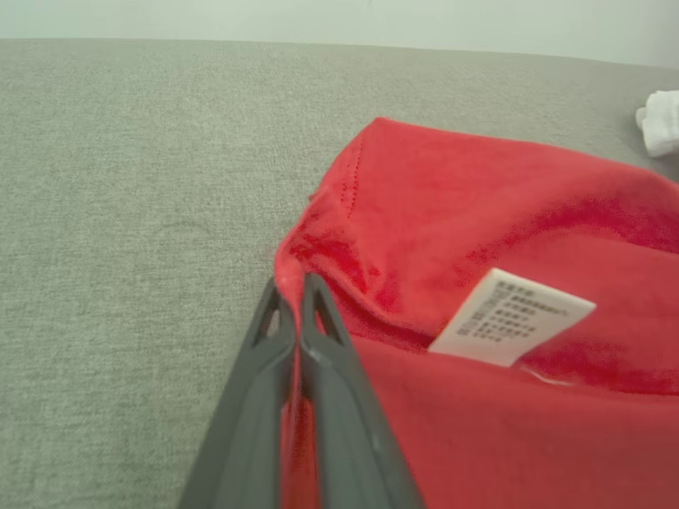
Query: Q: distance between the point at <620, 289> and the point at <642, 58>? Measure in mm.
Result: Roughly 723 mm.
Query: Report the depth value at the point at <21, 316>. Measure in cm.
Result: Roughly 12.3 cm.
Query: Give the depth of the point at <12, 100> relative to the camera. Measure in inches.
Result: Roughly 7.9 in.
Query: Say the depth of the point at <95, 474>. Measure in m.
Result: Roughly 0.104 m.
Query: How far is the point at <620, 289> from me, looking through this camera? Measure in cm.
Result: Roughly 13.8 cm.
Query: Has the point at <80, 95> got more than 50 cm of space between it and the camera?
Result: No.
